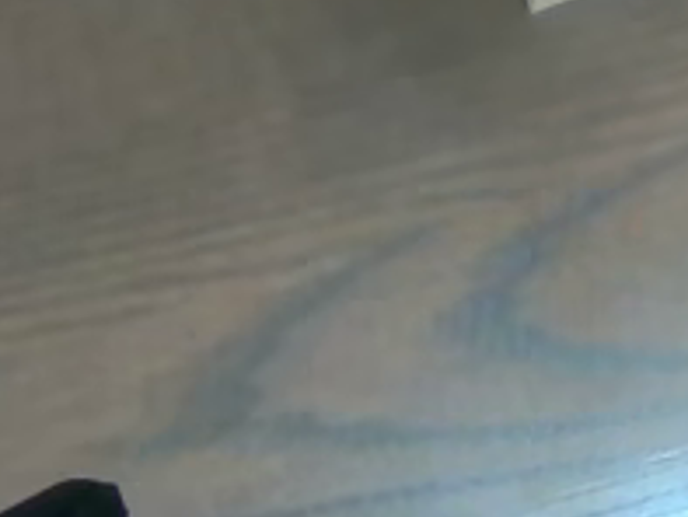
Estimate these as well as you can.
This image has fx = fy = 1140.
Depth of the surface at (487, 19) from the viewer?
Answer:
Approximately 38.5 cm.
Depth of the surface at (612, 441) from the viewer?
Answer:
Approximately 37.4 cm.
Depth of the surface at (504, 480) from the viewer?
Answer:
Approximately 38.1 cm.
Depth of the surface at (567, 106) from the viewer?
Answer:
Approximately 37.9 cm.
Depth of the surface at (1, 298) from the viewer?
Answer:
Approximately 41.7 cm.
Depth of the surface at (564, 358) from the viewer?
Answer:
Approximately 37.7 cm.
